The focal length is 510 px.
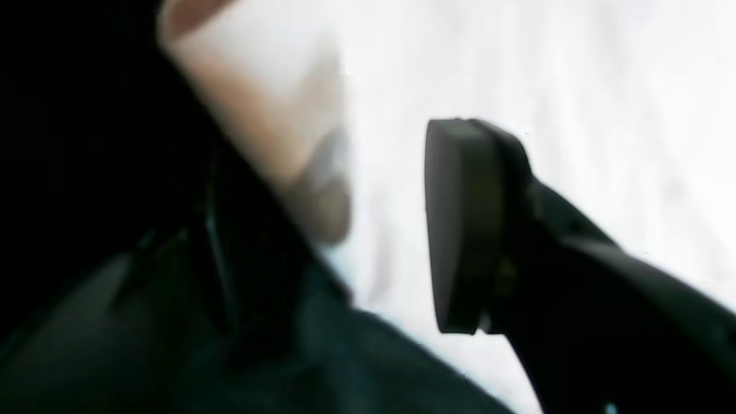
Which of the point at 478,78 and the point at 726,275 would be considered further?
the point at 726,275

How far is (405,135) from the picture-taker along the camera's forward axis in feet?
0.502

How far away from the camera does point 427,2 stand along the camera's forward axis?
0.503 feet

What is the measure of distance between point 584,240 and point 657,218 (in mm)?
213

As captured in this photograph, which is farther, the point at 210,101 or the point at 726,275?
the point at 726,275

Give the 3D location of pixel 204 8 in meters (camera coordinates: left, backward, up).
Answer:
(0.038, -0.113, 0.045)

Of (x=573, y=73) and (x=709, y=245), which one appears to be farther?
(x=709, y=245)

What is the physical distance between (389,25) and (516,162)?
0.248 feet

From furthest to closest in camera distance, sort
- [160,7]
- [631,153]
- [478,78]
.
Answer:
[631,153], [478,78], [160,7]

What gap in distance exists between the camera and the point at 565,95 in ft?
0.663

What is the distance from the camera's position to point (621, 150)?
233 mm

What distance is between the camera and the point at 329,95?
0.446 ft

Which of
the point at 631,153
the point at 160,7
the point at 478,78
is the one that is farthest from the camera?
the point at 631,153

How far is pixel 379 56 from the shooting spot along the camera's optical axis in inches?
5.70

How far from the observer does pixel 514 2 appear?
0.583 ft

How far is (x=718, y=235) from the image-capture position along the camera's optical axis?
0.312 metres

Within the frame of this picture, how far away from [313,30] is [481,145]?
65 mm

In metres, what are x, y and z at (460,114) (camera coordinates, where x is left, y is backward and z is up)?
(-0.030, -0.166, 0.031)

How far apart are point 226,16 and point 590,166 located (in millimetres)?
166

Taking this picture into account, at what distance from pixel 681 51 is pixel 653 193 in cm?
7.6

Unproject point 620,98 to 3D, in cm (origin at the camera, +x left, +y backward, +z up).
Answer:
(-11.3, -22.7, 4.9)

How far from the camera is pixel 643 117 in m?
0.242

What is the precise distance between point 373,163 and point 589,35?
4.88 inches
